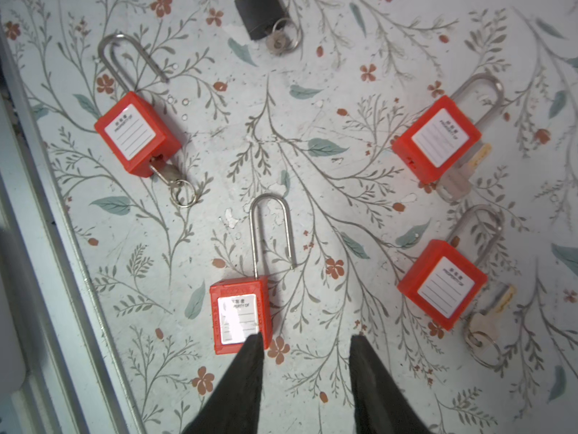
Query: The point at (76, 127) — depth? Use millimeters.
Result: 213
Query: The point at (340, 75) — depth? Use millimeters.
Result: 188
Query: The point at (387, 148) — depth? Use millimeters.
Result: 184
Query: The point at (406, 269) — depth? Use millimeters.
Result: 183
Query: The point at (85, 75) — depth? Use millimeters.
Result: 212
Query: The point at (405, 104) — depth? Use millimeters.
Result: 183
